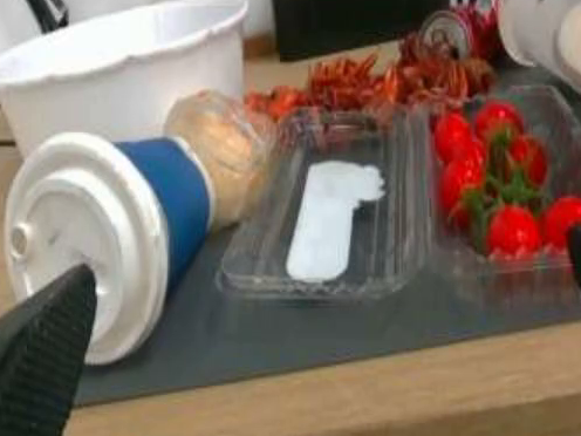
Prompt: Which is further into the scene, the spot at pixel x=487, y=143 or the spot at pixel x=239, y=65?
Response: The farther one is the spot at pixel x=239, y=65.

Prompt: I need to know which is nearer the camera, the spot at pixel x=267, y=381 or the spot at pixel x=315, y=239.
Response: Should be the spot at pixel x=267, y=381.

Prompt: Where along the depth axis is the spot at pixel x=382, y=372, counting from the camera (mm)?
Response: Approximately 252 mm.

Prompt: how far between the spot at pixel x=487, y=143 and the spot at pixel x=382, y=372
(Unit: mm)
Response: roughly 152 mm

